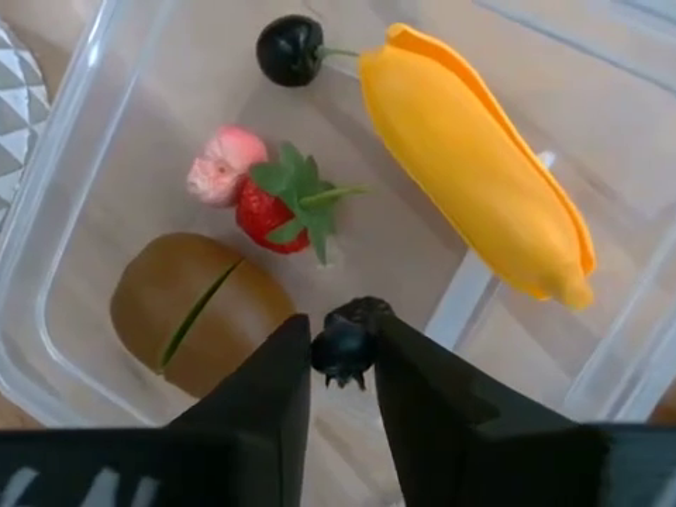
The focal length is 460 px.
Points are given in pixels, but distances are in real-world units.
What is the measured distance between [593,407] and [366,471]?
89mm

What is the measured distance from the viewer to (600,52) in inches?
6.56

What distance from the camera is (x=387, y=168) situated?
0.178m

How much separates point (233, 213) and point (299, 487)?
0.415 feet

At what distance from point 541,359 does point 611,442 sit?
5.95 inches

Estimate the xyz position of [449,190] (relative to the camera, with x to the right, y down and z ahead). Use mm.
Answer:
(34, -19, 143)

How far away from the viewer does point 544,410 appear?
0.212 ft

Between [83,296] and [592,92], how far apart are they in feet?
0.727

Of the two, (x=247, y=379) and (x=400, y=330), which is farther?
(x=400, y=330)

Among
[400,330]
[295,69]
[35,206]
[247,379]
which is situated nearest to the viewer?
[247,379]

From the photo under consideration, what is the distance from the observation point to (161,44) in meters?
0.188

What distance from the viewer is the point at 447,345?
0.179 m

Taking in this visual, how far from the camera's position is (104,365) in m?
0.199

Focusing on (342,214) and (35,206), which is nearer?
(35,206)

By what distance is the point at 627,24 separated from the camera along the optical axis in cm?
16.5

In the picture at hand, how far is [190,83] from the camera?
187mm

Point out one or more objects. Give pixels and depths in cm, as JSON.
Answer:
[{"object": "stem", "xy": [328, 51], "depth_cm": 16.5}, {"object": "tiny dark round berry", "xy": [340, 349], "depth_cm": 10.0}, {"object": "brown kiwi-like ball", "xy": [193, 295], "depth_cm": 14.5}]

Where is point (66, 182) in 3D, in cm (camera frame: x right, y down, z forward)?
(-12.3, -3.2, 19.7)
